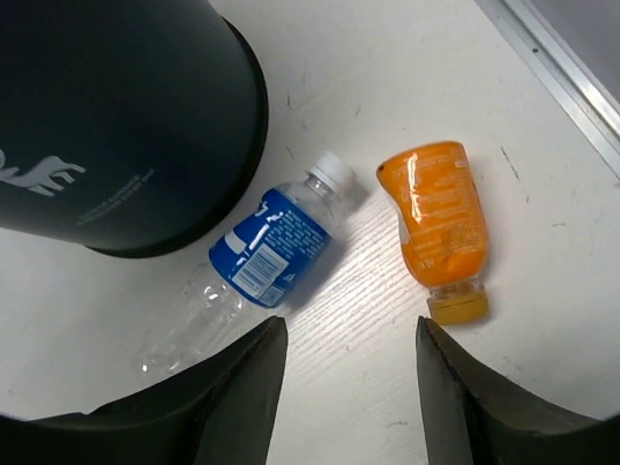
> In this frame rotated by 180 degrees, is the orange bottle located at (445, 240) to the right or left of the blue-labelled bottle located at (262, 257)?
left
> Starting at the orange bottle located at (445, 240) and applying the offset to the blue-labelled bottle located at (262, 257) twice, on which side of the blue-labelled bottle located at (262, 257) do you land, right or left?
left
